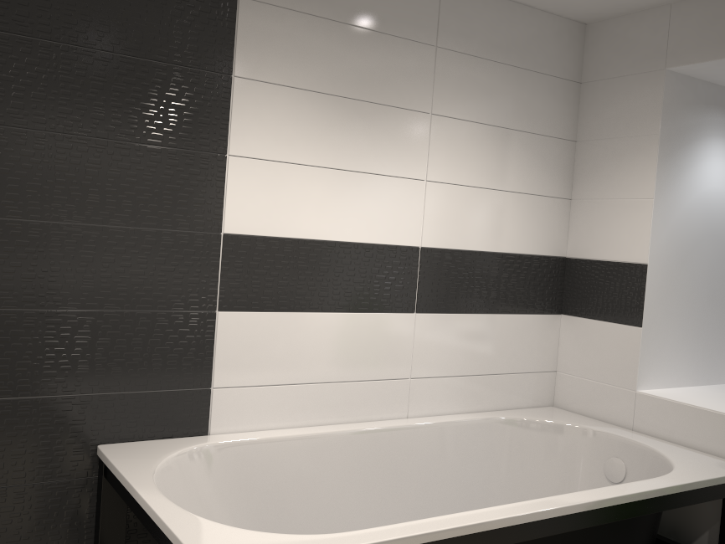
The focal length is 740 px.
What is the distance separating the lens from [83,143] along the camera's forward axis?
7.71 ft

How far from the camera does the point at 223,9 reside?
2.57 meters

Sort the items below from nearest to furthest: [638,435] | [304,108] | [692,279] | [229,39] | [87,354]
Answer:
[87,354], [229,39], [304,108], [638,435], [692,279]

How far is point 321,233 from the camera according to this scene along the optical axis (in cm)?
286

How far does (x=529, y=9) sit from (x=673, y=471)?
205cm

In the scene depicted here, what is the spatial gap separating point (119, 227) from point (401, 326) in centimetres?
124

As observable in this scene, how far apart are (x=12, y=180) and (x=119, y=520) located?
1155mm

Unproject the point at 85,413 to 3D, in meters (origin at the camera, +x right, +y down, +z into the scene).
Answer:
(-0.91, 0.47, 2.43)

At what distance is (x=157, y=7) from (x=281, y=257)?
97cm

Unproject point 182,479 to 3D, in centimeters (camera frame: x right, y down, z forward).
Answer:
(-59, 68, 243)

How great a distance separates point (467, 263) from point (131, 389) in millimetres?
1538

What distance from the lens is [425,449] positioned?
3107 mm

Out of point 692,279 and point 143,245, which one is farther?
point 692,279

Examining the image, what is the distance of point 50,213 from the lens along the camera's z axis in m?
2.31

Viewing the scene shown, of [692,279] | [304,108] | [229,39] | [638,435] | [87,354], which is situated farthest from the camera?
[692,279]

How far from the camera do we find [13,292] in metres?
2.27

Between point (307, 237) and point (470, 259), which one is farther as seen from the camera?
point (470, 259)

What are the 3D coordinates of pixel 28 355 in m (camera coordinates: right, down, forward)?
(-1.05, 0.26, 2.31)

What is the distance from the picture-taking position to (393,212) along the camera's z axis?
3047 mm

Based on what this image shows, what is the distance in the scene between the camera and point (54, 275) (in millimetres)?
2336

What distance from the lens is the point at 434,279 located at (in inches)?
126

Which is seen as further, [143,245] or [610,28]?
[610,28]

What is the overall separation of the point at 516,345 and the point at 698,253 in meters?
0.93
